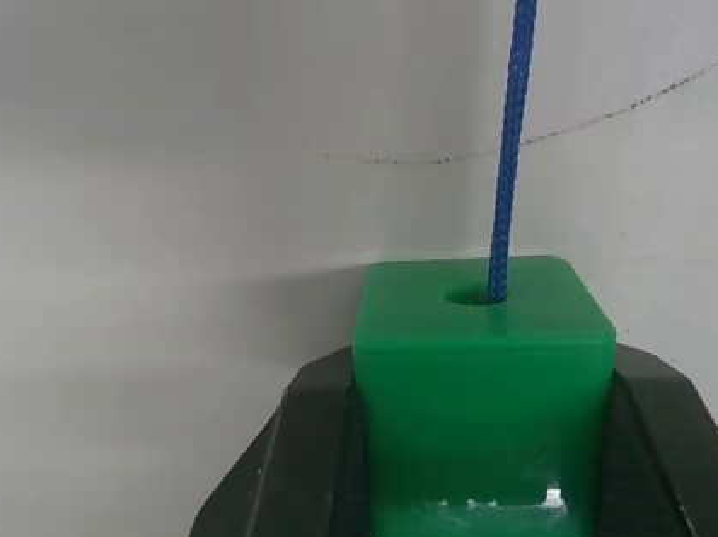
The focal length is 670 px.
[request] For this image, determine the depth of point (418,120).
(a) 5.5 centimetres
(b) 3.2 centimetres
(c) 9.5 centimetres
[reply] c
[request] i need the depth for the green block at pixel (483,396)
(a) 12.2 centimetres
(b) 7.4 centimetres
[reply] b
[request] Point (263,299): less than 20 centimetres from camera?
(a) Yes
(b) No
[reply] a
